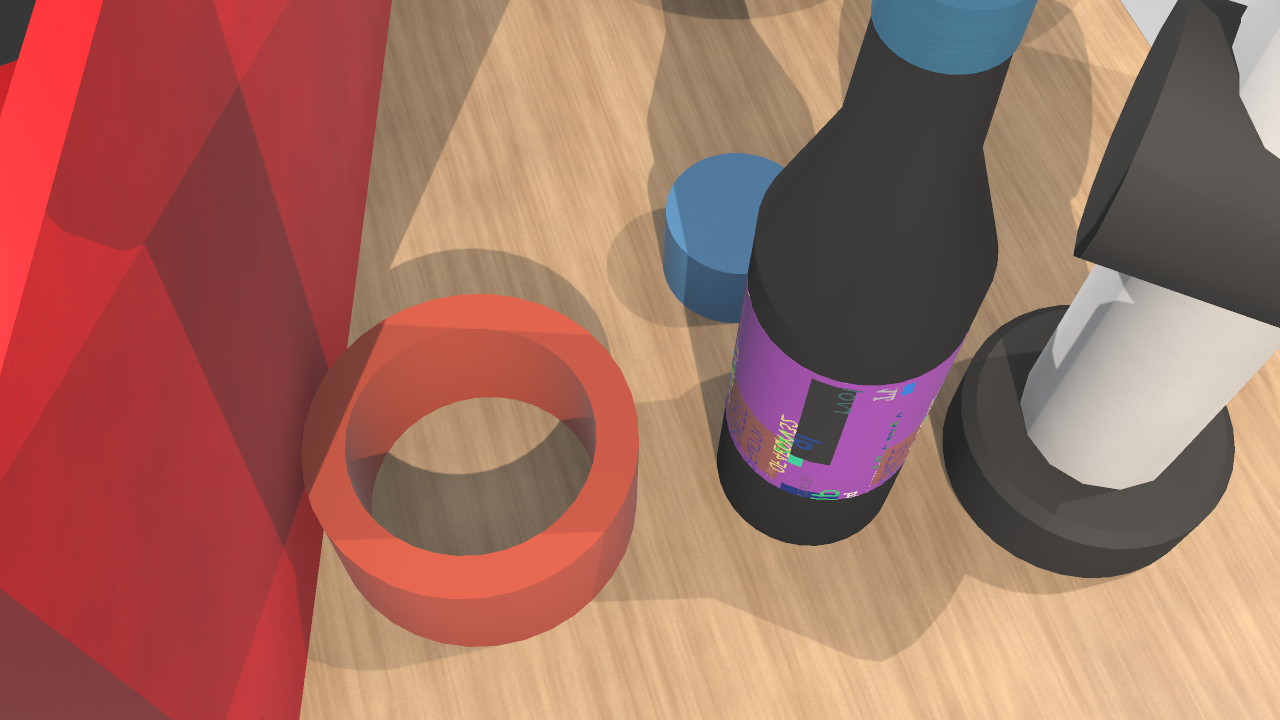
The cylinder at column 714, row 231 further away than the bottle at column 867, row 273?
=> Yes
Find the distance between pixel column 1043, row 337 and the camera.
=> 42.2 centimetres
Distance from camera: which is greater, pixel column 0, row 270 or pixel column 254, row 381?
=> Pixel column 254, row 381
How distant is the cylinder at column 714, row 231 from the bottle at column 867, row 273?
=> 15.7 centimetres
Find the distance between pixel column 142, row 261 and the camera.
=> 26.0 centimetres
Work out which of pixel column 1102, row 346 and pixel column 317, row 227 is closer to the camera.
=> Pixel column 1102, row 346
